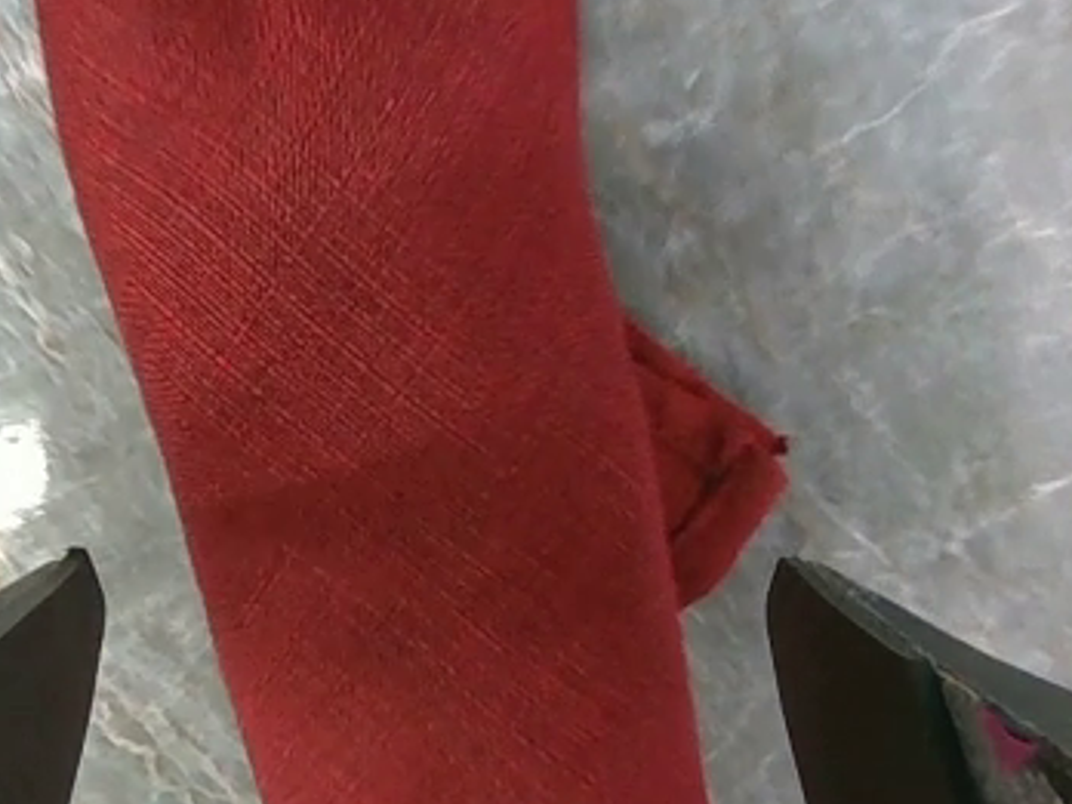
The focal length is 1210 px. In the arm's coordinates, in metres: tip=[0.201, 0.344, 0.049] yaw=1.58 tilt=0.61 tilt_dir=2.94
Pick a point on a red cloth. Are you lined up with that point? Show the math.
Red cloth: pixel (318, 97)
Going straight down, the gripper lands at: (424, 568)
Error right in the picture: about -0.010 m
Error up in the picture: about 0.059 m
Picture right, in the arm's axes = (cos(yaw), sin(yaw)) = (cos(1.58), sin(1.58)) = (-0.009, 1.000)
Picture up, in the arm's axes = (-sin(yaw), cos(yaw)) = (-1.000, -0.009)
Move = error right * picture right + error up * picture up = -0.010 * (-0.009, 1.000) + 0.059 * (-1.000, -0.009) = (-0.059, -0.011) m
Target = tip + move = (0.201, 0.344) + (-0.059, -0.011) = (0.142, 0.333) m
Length of the move = sqrt((-0.059)^2 + (-0.011)^2) = 0.060 m
Lined up (within 0.02 m)? 0.060 >= 0.02, so no
